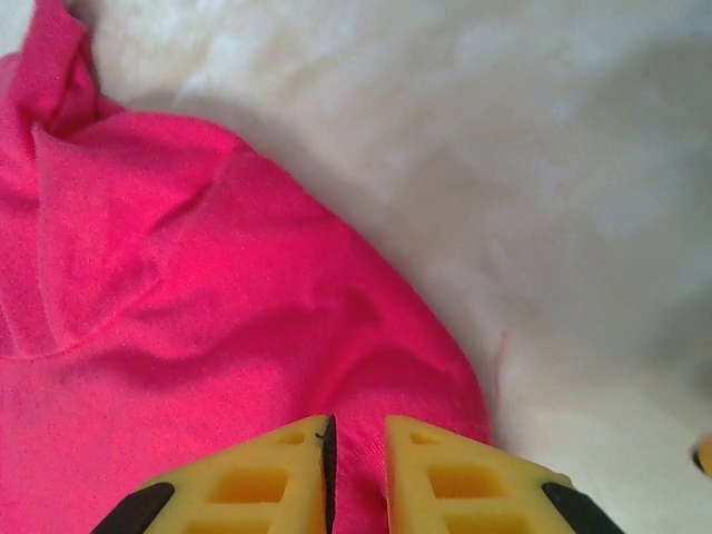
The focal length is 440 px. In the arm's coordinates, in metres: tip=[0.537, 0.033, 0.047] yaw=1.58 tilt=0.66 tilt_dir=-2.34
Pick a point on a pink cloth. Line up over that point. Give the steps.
Pink cloth: at (191, 308)
Going straight down, the gripper lands at: (408, 403)
Offset right in the picture ≈ -0.081 m
Offset up in the picture ≈ 0.023 m
Picture right, in the arm's axes = (cos(yaw), sin(yaw)) = (cos(1.58), sin(1.58)) = (-0.009, 1.000)
Picture up, in the arm's axes = (-sin(yaw), cos(yaw)) = (-1.000, -0.009)
Move = offset right × picture right + offset up × picture up = -0.081 × (-0.009, 1.000) + 0.023 × (-1.000, -0.009) = (-0.022, -0.081) m
Target = tip + move = (0.537, 0.033) + (-0.022, -0.081) = (0.515, -0.048) m
Distance to move = √((-0.022)² + (-0.081)²) = 0.084 m
Lined up to begin with (within 0.02 m)? 0.084 ≥ 0.02, so no
